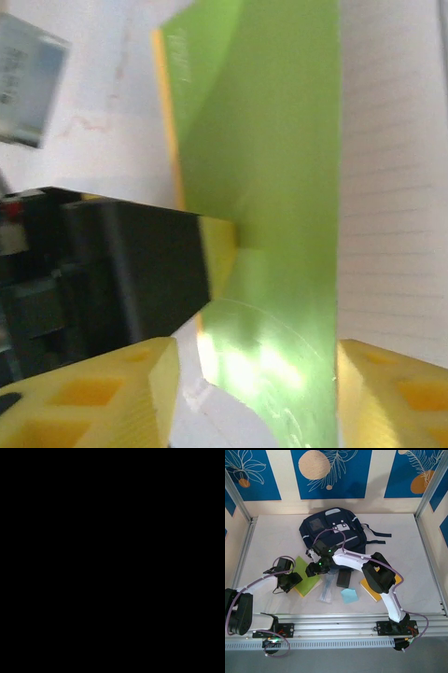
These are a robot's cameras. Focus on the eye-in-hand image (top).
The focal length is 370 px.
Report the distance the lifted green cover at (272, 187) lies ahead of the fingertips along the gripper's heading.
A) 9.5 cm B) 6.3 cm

A) 9.5 cm

